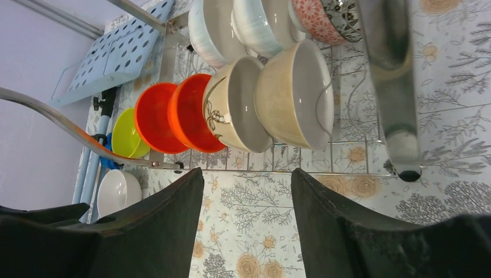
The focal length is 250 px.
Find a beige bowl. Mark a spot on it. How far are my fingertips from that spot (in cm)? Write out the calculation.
Where the fingertips would meet: pixel (246, 172), depth ≈ 14.9 cm
Beige bowl: pixel (234, 124), depth ≈ 26.1 cm
Forward = object depth - fingertip depth = 26.1 - 14.9 = 11.2 cm
Right of the fingertips ≈ -1.3 cm
Down from the fingertips ≈ -3.6 cm
Straight-line distance = sqrt(forward^2 + right^2 + down^2) = sqrt(11.2^2 + (-1.3)^2 + (-3.6)^2) = 11.8 cm
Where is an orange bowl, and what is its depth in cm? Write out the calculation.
Pixel: (193, 133)
Opposite edges: (186, 79), (200, 151)
Span in pixels = sqrt((200 - 186)^2 + (151 - 79)^2) = 73 px
Actual span ≈ 9.6 cm
Distance = focal length * actual span / span in pixels = 250 * 9.6 / 73 = 32.9 cm
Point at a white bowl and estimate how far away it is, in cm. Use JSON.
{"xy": [128, 192], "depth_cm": 49.2}
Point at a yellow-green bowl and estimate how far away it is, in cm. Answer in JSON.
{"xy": [128, 140], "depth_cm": 56.9}
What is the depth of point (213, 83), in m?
0.277
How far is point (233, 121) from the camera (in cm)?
26.1
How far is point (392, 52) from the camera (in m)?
0.111
